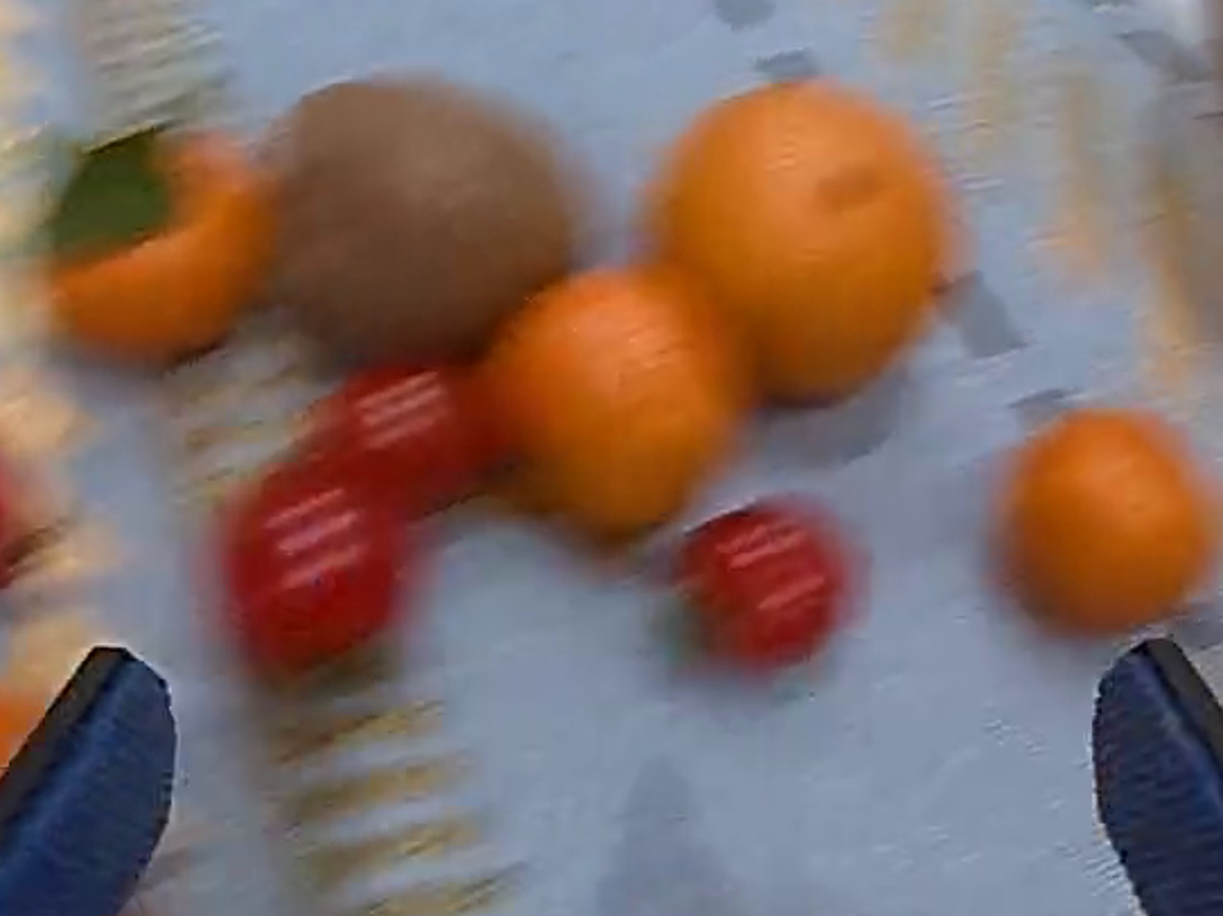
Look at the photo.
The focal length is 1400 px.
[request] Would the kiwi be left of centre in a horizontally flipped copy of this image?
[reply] No.
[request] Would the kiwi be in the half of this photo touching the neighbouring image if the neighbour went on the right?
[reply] No.
